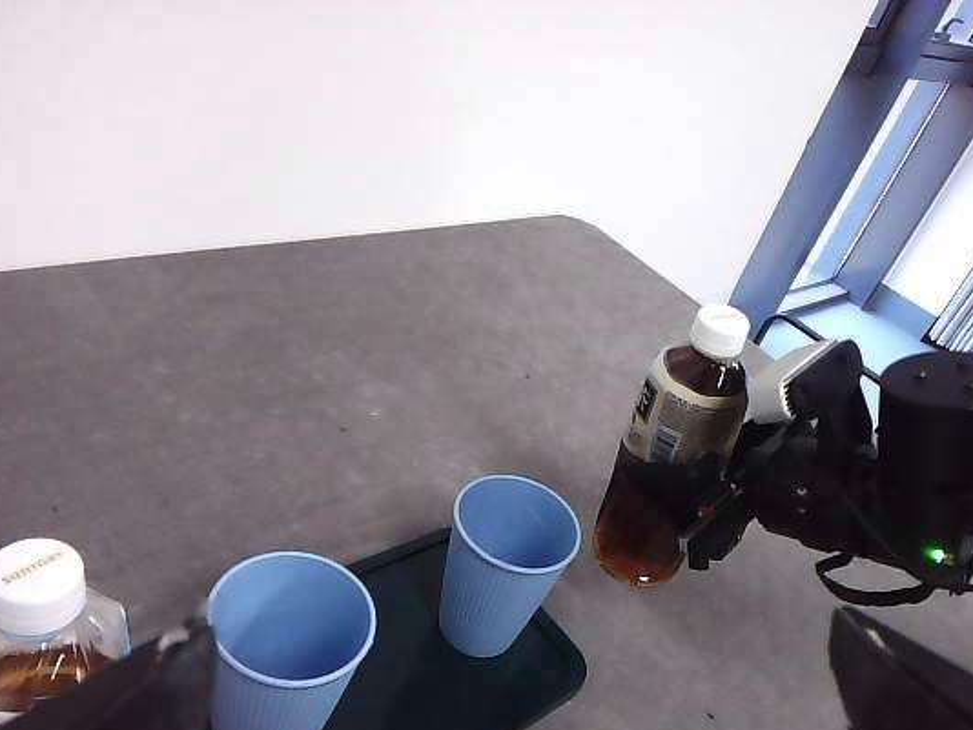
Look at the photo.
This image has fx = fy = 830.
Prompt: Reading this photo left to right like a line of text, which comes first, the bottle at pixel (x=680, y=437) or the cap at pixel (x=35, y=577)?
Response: the cap

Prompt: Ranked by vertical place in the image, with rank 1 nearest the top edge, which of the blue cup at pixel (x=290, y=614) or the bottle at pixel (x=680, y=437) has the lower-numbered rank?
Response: the bottle

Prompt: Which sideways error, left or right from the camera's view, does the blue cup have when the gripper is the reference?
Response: left

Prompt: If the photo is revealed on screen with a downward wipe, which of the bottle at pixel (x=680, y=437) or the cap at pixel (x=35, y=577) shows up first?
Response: the bottle

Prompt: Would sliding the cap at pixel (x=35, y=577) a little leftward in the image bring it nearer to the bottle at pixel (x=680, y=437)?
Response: no

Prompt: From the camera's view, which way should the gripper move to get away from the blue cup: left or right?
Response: right

